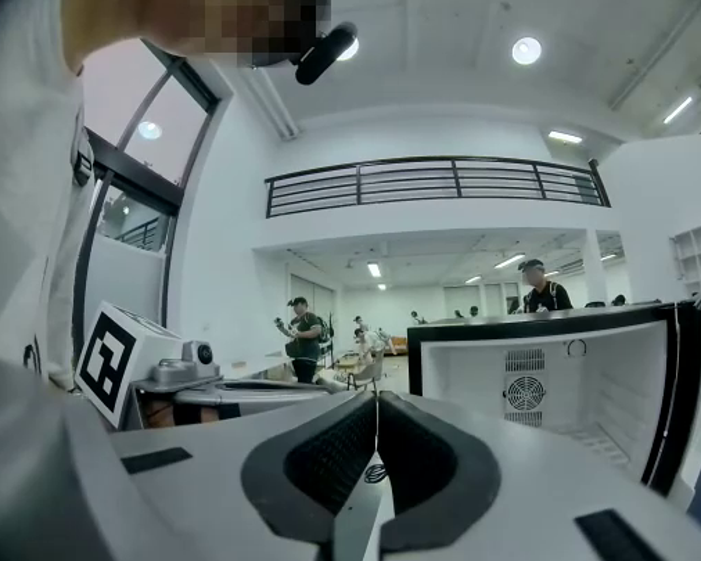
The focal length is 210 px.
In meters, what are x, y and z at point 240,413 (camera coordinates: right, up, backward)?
(-0.070, -0.080, -0.110)

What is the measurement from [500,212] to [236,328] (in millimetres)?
4130

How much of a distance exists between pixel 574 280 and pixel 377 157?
16.923 feet

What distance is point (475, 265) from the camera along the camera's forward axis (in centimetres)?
423.8

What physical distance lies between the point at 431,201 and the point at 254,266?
9.446ft

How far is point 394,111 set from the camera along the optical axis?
10.350 feet

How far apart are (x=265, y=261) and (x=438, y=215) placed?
9.483ft

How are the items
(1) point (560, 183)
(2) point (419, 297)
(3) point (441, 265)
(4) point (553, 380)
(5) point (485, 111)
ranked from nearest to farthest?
(4) point (553, 380)
(1) point (560, 183)
(5) point (485, 111)
(3) point (441, 265)
(2) point (419, 297)

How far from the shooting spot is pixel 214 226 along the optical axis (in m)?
2.520

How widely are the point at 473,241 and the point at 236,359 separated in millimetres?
4223

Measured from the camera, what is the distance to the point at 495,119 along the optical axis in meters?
2.831

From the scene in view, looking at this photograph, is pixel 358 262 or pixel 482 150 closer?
pixel 482 150

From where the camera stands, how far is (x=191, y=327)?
7.008ft

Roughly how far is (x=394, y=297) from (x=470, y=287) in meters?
1.955

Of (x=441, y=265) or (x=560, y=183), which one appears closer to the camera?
(x=560, y=183)

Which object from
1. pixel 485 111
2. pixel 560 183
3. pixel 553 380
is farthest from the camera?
pixel 485 111

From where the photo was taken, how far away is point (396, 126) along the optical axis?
10.455ft

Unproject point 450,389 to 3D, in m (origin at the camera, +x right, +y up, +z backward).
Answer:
(0.238, -0.265, -0.432)

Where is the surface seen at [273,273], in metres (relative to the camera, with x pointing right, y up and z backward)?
(-1.412, 0.133, -3.815)

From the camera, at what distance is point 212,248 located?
2.507 metres

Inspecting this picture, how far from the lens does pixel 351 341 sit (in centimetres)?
523.8

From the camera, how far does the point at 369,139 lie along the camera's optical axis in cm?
326.0
